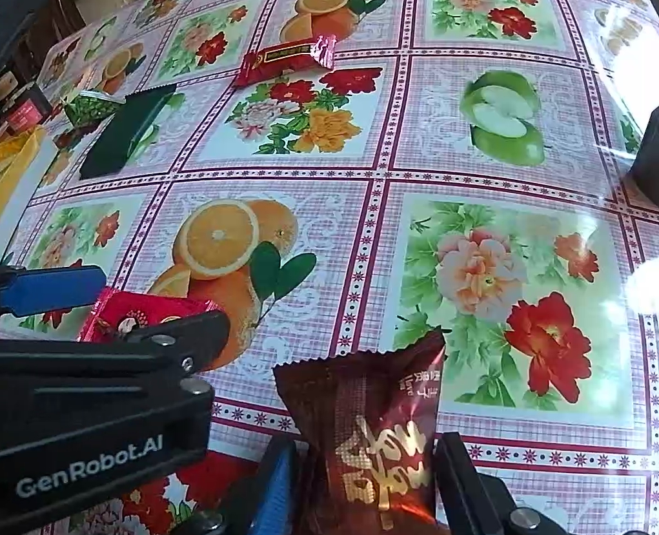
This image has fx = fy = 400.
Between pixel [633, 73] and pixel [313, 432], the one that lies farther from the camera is pixel [633, 73].
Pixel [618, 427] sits 10 centimeters from the camera.
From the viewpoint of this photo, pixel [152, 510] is 12 centimeters away.
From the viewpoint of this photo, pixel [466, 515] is 7 centimeters away.
